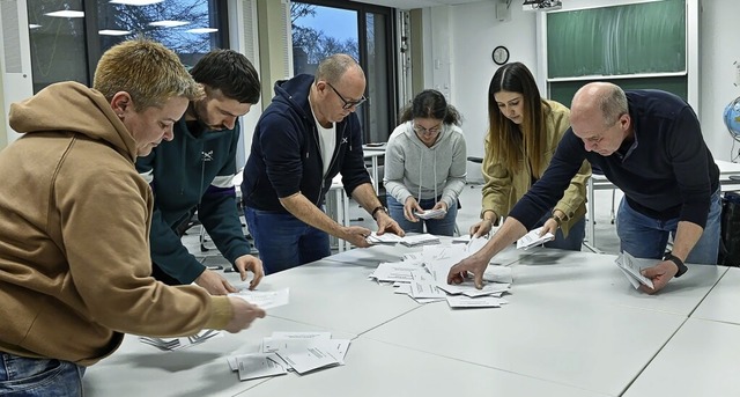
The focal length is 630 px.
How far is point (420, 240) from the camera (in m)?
2.609
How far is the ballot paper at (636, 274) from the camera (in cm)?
191.4
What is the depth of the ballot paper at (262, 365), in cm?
138.2
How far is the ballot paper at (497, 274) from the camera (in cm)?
210.3
